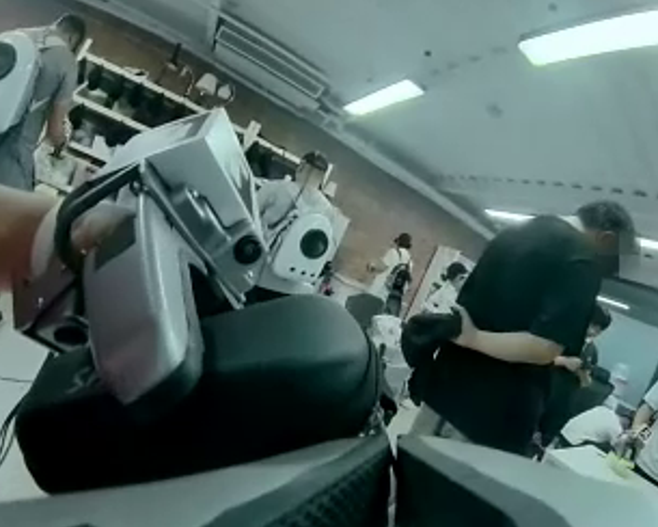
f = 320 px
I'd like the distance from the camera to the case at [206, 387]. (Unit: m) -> 0.09
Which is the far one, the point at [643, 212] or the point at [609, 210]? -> point at [643, 212]
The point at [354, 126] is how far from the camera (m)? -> 4.35
